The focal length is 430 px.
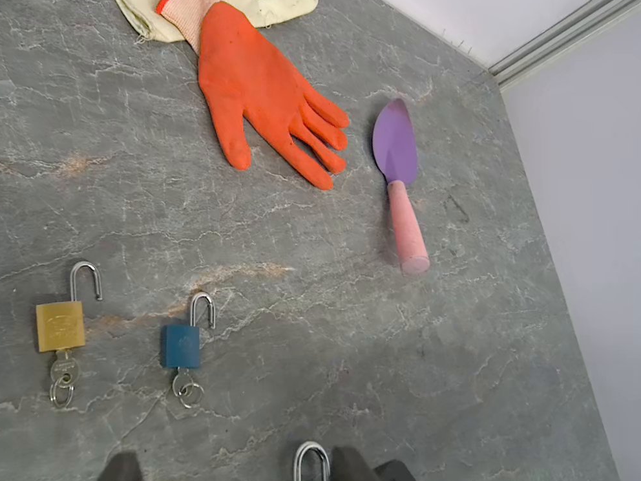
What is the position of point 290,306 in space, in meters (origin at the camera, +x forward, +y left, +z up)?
(0.350, 0.026, -0.048)

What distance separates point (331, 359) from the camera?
1.190 ft

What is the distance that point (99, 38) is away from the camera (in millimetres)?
301

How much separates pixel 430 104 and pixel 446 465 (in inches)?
16.57

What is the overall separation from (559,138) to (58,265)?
790mm

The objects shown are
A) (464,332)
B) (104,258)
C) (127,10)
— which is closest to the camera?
(104,258)

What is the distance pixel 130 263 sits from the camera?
0.27m

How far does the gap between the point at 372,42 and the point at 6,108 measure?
46.2 cm

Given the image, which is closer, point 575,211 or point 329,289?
point 329,289

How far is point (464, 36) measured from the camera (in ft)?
2.63

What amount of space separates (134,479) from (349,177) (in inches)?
15.50

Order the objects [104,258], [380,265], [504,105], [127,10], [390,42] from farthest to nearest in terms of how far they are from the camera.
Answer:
[504,105] > [390,42] > [380,265] > [127,10] > [104,258]

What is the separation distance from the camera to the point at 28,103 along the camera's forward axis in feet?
0.82

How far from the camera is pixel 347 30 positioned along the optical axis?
0.55m

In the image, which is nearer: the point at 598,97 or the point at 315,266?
the point at 315,266

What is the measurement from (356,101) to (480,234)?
231 mm

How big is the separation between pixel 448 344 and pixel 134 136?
36.1 centimetres

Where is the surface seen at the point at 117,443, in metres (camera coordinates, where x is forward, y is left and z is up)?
(0.231, 0.115, -0.108)

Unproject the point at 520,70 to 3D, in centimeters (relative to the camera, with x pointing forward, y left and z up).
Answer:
(85.5, -33.8, 28.2)

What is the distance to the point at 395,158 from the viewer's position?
51.5cm

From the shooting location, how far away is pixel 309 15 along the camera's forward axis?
50.6 cm

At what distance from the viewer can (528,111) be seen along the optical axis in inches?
32.86
